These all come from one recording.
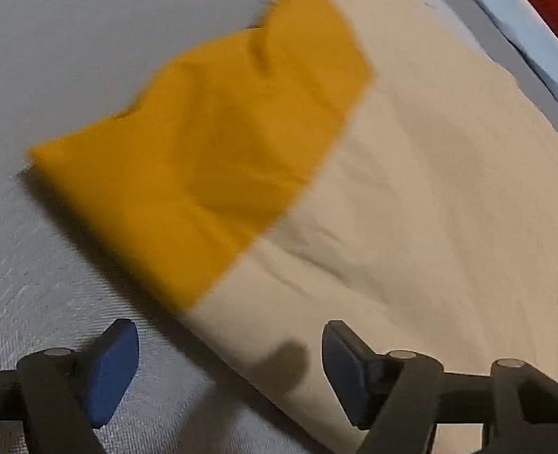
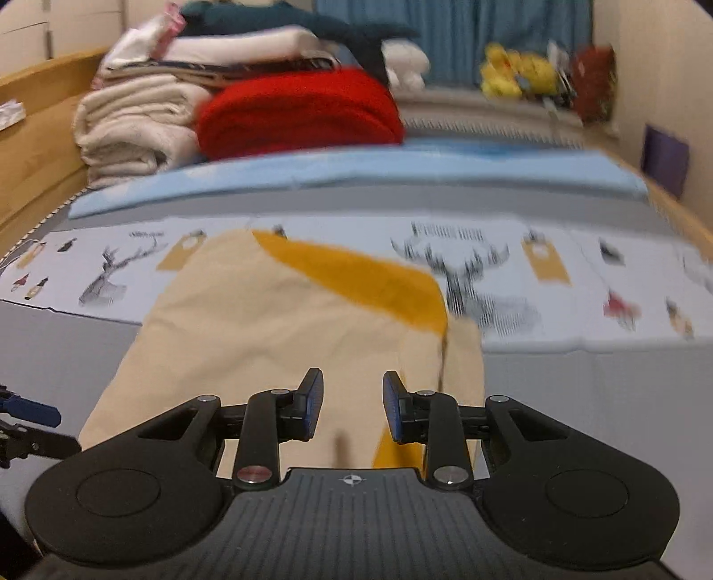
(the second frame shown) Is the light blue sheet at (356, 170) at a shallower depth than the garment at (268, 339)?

No

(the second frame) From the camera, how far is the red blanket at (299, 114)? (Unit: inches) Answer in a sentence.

It's about 28.7 inches away.

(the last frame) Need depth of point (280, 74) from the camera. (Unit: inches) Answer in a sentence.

It's roughly 29.7 inches from the lens.

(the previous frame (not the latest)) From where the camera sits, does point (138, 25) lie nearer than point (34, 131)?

No

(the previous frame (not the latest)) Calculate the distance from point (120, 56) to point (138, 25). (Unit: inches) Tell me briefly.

About 1.1 inches apart.

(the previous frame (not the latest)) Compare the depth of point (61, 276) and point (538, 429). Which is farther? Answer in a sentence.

It would be point (61, 276).

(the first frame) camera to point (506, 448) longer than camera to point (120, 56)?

No

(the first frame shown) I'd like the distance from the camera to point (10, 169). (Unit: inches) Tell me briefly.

7.4 inches.

